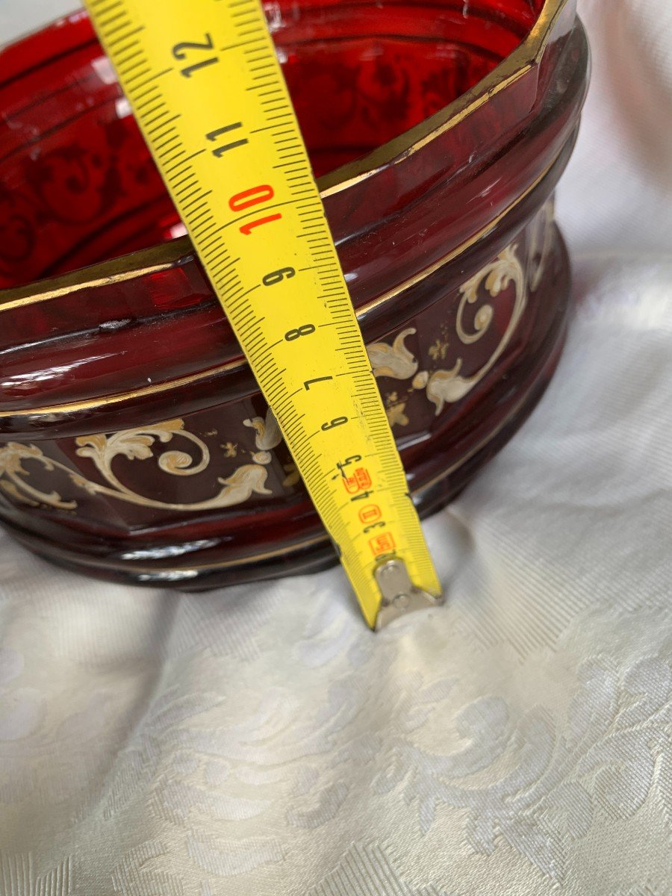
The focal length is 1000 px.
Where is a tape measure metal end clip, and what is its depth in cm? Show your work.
Position in the image: (399, 593)
Endpoints: (382, 563), (411, 612)
Size in the image = sqrt((411 - 382)^2 + (612 - 563)^2) = 57 px
Physical size: about 1.4 cm
Distance from the camera = focal length * physical size / size in the image = 1000 * 1.4 / 57 = 24.6 cm
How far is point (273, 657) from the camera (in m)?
0.253
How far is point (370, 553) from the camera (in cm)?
23.5
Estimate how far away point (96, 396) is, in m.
0.207
